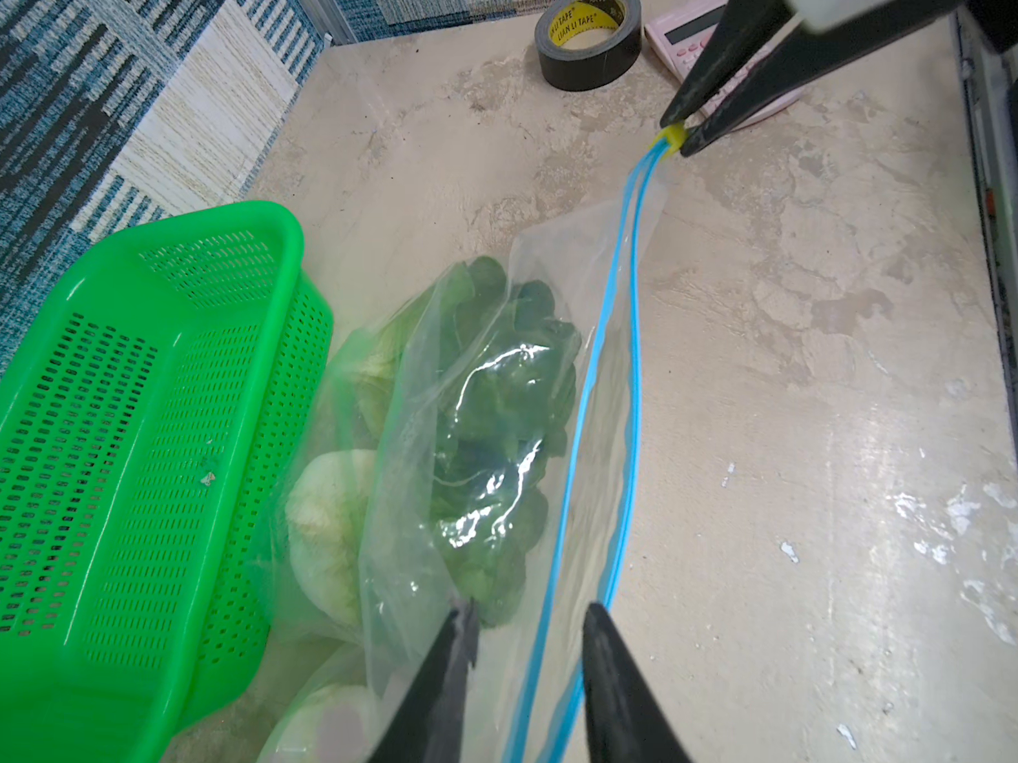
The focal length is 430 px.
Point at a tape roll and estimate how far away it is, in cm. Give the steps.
Location: (573, 68)
Edges: (536, 45), (640, 45)
Size in the image = 640 - 536 = 104 px
Real size: about 10.3 cm
Depth = focal length * real size / size in the image = 430 * 10.3 / 104 = 42.6 cm
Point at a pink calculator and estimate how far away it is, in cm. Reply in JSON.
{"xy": [681, 30], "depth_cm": 41.6}
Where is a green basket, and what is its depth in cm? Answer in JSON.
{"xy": [99, 625], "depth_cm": 34.6}
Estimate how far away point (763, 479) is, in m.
0.267
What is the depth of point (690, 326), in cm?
31.6
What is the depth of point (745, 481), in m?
0.269
